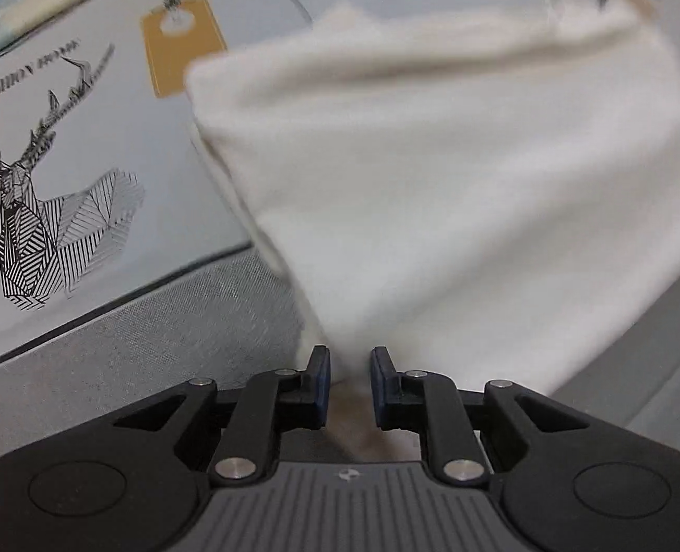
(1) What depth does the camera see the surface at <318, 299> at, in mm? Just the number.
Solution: 164
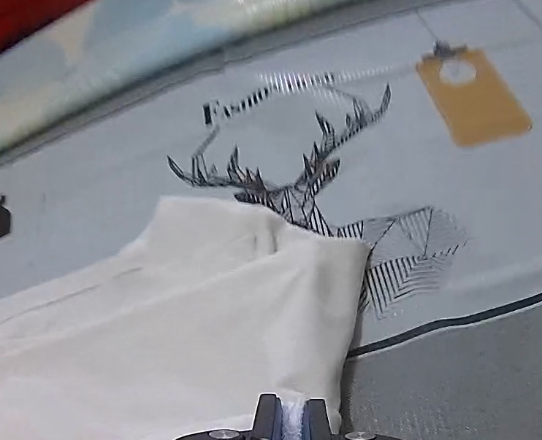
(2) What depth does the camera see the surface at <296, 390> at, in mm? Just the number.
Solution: 279
